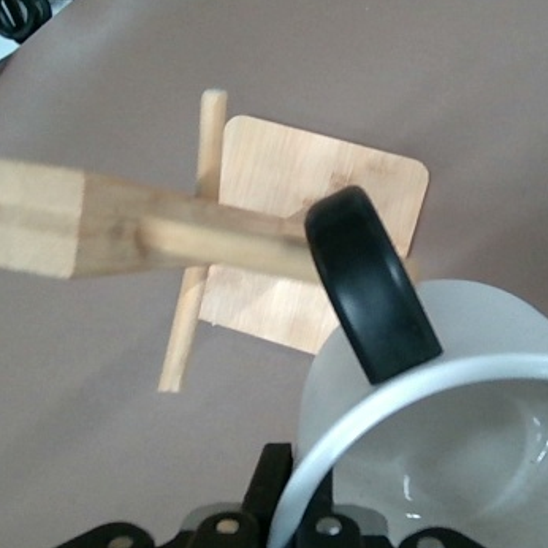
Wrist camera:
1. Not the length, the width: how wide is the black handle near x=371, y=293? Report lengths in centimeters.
Just about 1.5 cm.
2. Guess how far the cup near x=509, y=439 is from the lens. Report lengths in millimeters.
It's about 203 mm away.
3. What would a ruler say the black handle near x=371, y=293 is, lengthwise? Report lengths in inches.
It comes to about 1.4 in.
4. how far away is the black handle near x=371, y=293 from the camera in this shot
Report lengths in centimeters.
About 11.7 cm from the camera.
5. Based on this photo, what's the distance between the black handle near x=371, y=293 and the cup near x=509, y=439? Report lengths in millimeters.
approx 113 mm
